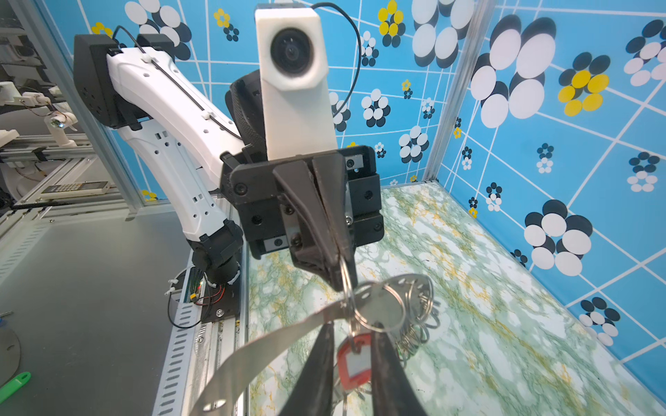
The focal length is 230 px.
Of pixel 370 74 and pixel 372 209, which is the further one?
pixel 370 74

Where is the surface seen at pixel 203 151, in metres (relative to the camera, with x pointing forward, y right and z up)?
(0.264, -0.169, 0.053)

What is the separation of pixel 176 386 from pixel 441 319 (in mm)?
502

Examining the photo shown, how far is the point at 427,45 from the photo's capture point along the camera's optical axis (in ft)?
2.33

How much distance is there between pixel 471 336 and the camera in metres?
0.49

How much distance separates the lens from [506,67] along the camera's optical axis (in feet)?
2.20

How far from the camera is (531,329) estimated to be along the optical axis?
51.2 centimetres

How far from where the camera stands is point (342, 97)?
2.334 ft

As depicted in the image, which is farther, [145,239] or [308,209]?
[145,239]

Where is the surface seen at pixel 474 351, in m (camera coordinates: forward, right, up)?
(0.467, 0.243, -0.282)

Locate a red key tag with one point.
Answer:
[355, 360]

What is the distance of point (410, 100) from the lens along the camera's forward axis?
0.79 m

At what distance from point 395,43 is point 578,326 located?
0.81 m

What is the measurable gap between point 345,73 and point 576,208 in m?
0.67

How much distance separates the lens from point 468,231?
74.1cm

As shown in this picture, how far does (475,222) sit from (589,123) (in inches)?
14.24

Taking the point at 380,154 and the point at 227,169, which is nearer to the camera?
the point at 227,169

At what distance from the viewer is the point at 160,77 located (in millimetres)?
280
